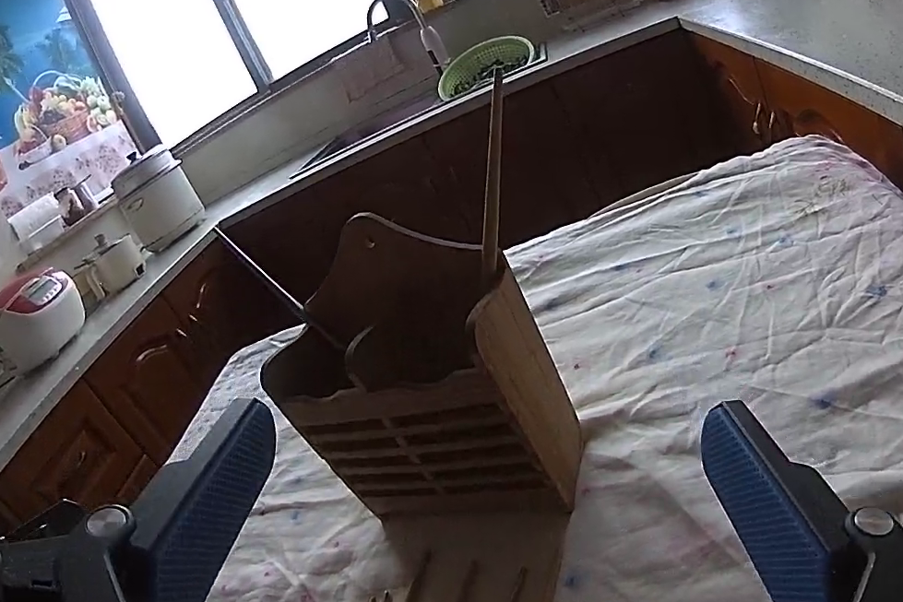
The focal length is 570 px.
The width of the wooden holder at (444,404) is 182 mm.
